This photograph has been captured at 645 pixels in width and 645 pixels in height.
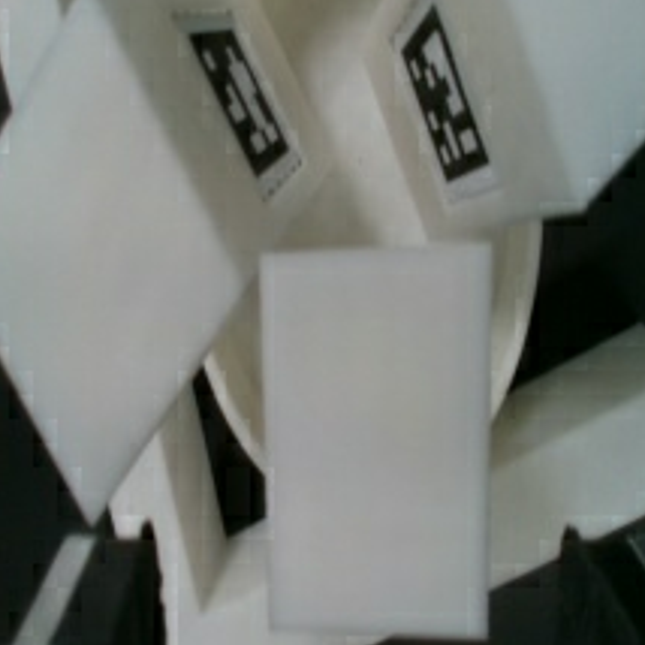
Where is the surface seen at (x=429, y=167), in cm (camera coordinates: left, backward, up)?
(-2.7, -12.2, 2.2)

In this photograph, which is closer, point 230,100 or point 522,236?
point 230,100

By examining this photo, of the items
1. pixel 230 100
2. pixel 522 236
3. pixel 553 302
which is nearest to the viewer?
pixel 230 100

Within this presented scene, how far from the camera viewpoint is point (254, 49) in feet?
0.395

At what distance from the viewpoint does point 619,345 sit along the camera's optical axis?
156 millimetres

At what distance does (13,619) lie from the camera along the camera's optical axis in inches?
7.46

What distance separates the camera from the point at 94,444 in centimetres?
8.0

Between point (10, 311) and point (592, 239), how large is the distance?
16.3 cm

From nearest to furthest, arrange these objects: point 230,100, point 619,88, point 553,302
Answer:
point 619,88, point 230,100, point 553,302

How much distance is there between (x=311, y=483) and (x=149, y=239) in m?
0.034

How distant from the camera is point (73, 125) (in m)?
0.075

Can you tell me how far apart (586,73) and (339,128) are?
0.088 meters

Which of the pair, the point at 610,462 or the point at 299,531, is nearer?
the point at 299,531

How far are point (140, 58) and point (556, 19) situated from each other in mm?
63

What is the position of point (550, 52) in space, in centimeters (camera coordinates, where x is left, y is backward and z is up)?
(-3.3, -6.8, 2.2)

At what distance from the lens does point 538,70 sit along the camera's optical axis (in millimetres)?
68

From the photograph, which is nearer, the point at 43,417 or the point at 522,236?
the point at 43,417

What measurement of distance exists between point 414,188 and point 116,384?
0.090 m

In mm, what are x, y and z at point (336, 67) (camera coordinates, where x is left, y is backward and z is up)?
(-4, -147, 44)

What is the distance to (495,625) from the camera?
177 mm

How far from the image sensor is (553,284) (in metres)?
0.161

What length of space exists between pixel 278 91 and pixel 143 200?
0.182ft

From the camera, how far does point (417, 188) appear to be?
136 millimetres
